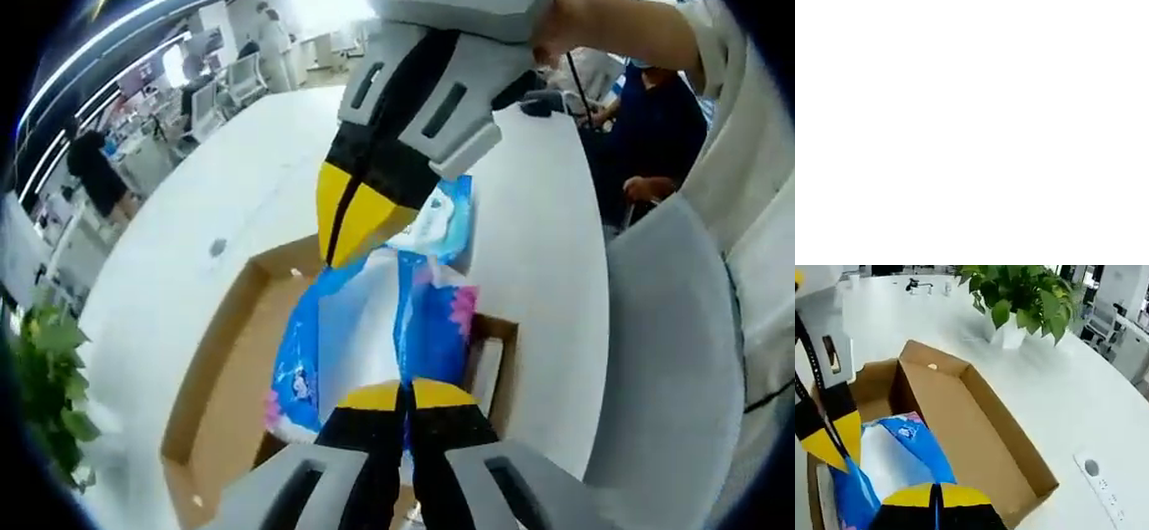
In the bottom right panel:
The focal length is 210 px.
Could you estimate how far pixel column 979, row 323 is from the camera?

76.2 cm

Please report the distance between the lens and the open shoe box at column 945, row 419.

28.6 cm

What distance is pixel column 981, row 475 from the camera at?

23.9 cm

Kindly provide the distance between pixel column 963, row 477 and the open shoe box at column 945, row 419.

9.5 cm

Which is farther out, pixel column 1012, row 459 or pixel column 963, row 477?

pixel column 1012, row 459

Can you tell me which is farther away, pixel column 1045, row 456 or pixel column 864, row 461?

pixel column 1045, row 456

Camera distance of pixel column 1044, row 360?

63.7 cm

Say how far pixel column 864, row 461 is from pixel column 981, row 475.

14.1 cm

